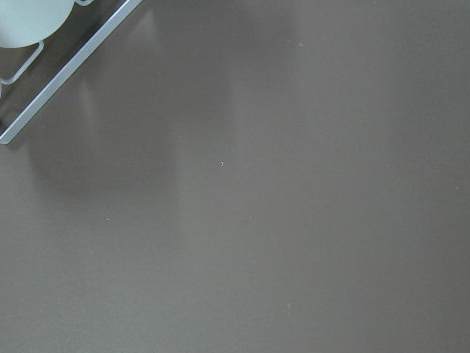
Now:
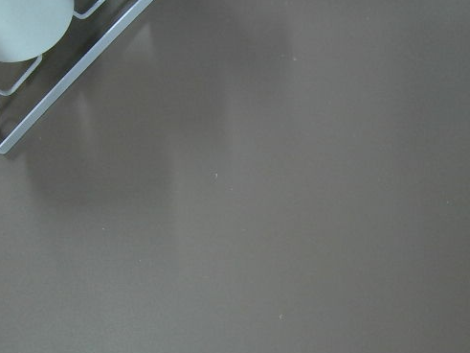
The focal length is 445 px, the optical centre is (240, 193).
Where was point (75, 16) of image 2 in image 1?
[76, 3]
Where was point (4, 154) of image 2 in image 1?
[6, 144]
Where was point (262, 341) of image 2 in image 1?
[270, 331]
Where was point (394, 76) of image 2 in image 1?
[403, 60]
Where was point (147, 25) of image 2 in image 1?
[150, 11]
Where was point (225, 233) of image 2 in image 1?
[231, 222]
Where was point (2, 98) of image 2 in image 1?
[3, 86]
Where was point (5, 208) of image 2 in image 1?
[8, 199]
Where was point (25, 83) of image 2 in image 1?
[27, 72]
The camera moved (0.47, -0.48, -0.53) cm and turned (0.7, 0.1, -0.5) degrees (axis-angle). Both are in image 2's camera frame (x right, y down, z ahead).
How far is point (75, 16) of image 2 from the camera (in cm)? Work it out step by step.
Same point in image 1: (76, 3)
Lens distortion: small
Corrected for the turn = (76, 3) rotated by (-0.7, -0.1, 0.5) degrees = (78, 8)
Parallax in y = 8 - 16 = -8 px, too small to triangulate
Estimated depth ≈ 36.7 cm
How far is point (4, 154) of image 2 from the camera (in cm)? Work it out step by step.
Same point in image 1: (6, 144)
Lens distortion: small
Corrected for the turn = (6, 144) rotated by (-0.7, -0.1, 0.5) degrees = (6, 147)
Parallax in y = 147 - 154 = -7 px, too small to triangulate
Estimated depth ≈ 37.2 cm
